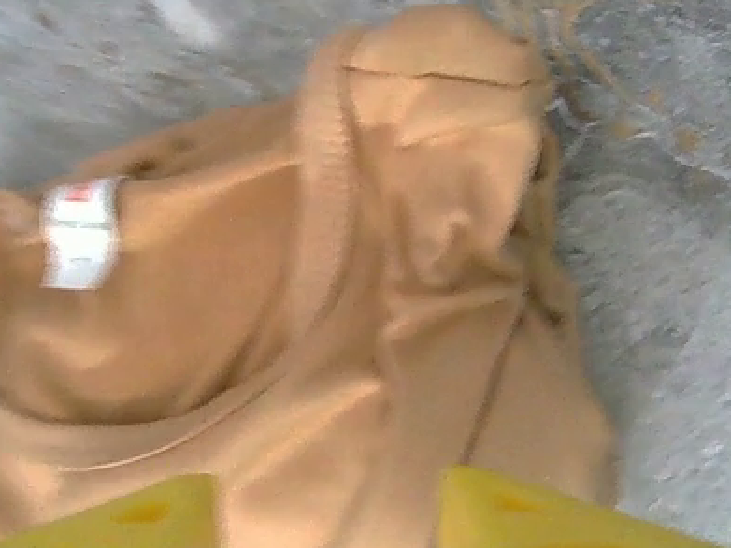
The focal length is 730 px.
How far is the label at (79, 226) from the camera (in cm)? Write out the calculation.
Actual size ≈ 3.1 cm
Opposite edges: (75, 290), (82, 182)
Apparent size = √((82 - 75)² + (290 - 182)²) = 108 px
Depth = focal length · actual size / apparent size = 730 · 3.1 / 108 = 21.0 cm
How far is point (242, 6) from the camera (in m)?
0.228
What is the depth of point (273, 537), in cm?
17.5
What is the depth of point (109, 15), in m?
0.253
